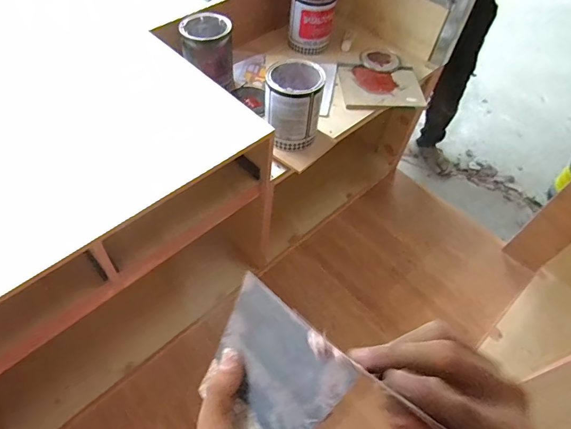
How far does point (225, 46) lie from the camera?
1.275 m

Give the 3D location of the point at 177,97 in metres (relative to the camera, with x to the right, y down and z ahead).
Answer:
(-0.315, -0.340, 1.136)

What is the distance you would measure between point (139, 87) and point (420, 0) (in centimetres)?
107.8

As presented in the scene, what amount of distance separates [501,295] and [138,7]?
6.079 feet

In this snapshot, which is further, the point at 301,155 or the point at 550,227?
the point at 550,227

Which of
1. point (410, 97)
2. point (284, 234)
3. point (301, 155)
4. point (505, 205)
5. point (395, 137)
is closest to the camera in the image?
point (301, 155)

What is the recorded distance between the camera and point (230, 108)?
1.078 metres

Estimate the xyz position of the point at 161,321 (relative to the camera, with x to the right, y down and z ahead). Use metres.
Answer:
(-0.530, 0.456, 1.652)

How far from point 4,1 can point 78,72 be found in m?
0.388

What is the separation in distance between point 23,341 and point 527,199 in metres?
2.338

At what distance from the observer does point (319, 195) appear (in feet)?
5.797

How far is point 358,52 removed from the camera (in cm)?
161.4

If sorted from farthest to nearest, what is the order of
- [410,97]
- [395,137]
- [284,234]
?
[395,137] > [284,234] > [410,97]

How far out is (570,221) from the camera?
162.7cm

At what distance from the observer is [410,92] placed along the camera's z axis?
1.461m

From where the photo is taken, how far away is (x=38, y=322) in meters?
0.845

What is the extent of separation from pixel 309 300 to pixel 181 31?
111.3cm

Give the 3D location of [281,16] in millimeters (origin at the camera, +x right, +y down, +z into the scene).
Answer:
(-19, -853, 1712)

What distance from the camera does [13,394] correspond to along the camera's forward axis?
1.164 metres

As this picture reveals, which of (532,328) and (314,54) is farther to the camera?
(532,328)

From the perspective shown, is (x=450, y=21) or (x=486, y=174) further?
(x=486, y=174)

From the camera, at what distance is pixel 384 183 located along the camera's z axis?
1.968 metres

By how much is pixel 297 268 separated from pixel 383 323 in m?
0.401
